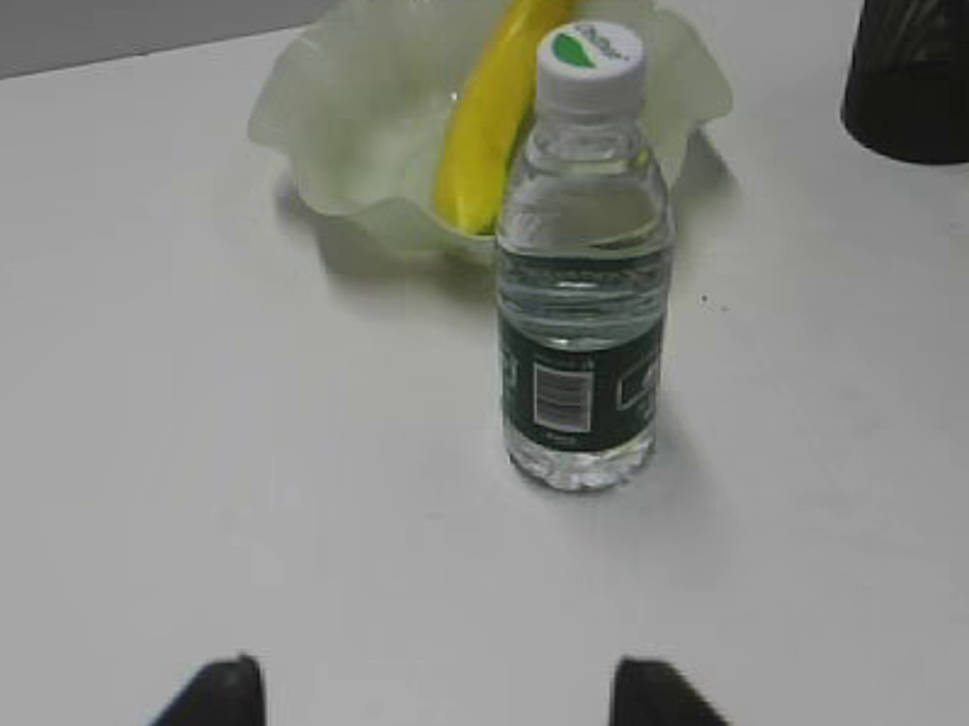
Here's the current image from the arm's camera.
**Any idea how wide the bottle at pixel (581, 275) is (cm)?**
About 5.6 cm

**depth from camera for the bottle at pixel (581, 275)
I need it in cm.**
About 37.6 cm

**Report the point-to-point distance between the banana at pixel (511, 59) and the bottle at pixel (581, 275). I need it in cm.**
About 23.1 cm

